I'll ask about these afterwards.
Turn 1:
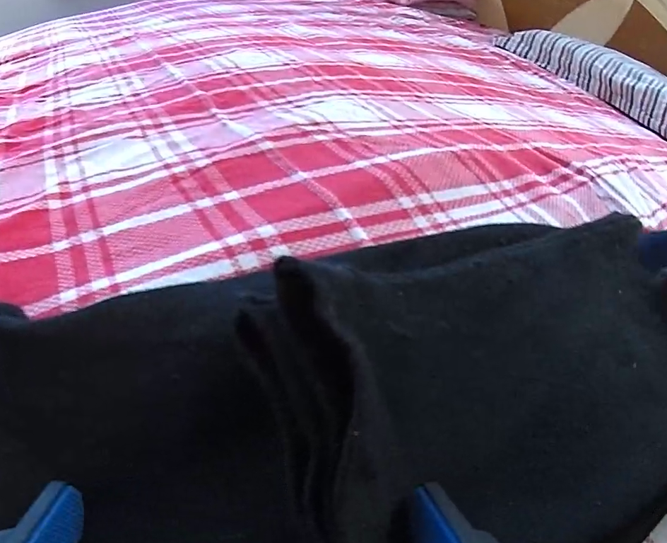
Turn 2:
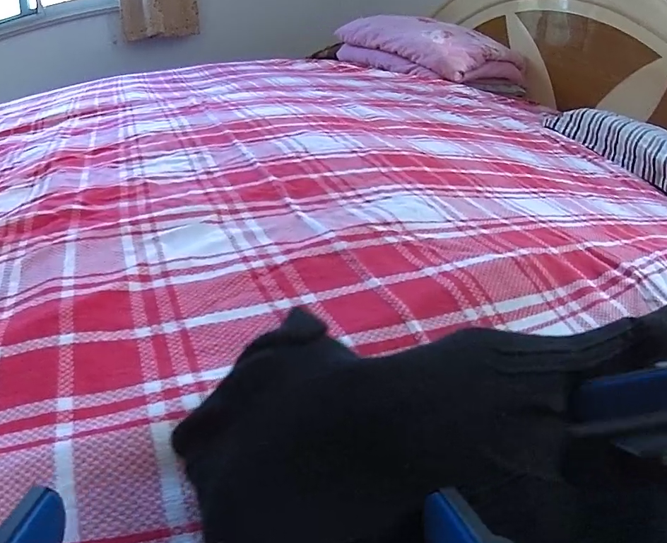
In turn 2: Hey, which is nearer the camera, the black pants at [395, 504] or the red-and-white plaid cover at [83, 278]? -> black pants
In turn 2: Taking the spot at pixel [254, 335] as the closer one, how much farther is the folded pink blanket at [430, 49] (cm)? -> 89.4
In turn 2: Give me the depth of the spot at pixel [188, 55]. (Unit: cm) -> 184.1
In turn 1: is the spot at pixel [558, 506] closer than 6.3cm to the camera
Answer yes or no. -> No.
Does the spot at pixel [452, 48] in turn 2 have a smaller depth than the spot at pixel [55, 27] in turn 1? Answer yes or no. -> No.
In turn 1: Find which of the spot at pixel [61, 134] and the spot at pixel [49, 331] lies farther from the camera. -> spot at pixel [61, 134]
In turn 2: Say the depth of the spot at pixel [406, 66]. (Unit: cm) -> 115.5
